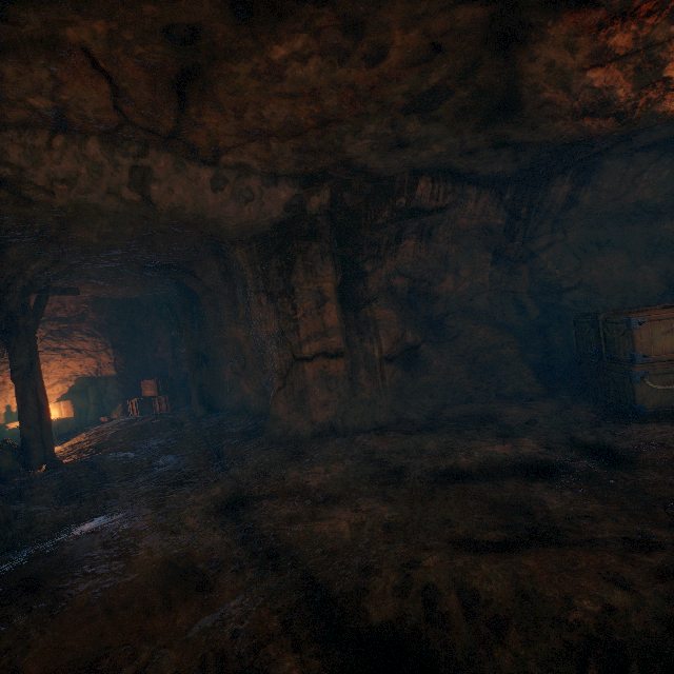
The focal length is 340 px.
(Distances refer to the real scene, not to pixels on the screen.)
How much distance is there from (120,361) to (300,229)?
400 inches

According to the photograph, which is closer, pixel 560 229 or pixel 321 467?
pixel 321 467

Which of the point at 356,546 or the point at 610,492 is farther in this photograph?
the point at 610,492

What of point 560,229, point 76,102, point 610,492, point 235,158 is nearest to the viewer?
point 610,492

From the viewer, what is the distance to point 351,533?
11.4 feet

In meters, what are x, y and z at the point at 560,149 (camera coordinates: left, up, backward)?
(-4.43, 3.72, -6.67)

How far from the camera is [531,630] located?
2105 mm

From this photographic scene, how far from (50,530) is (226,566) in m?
3.10

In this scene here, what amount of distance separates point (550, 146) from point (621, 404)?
16.5 feet

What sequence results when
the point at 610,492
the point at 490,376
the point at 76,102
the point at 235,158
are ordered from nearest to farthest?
the point at 610,492
the point at 76,102
the point at 235,158
the point at 490,376

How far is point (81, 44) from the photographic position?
329cm

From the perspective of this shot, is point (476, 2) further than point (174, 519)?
No

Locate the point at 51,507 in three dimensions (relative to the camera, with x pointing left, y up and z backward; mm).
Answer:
(4630, -2754, -5457)

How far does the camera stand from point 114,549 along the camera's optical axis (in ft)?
11.9

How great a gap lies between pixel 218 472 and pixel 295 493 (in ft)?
6.04

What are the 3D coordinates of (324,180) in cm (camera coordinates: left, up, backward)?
(24, 306, -659)

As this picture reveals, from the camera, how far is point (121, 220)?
576cm

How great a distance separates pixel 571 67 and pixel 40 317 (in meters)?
11.4

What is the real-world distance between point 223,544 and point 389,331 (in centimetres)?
547

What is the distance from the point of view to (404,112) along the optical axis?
16.3 ft

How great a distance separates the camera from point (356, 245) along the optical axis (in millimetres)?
7859

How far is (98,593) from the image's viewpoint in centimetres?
298

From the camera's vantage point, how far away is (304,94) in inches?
172
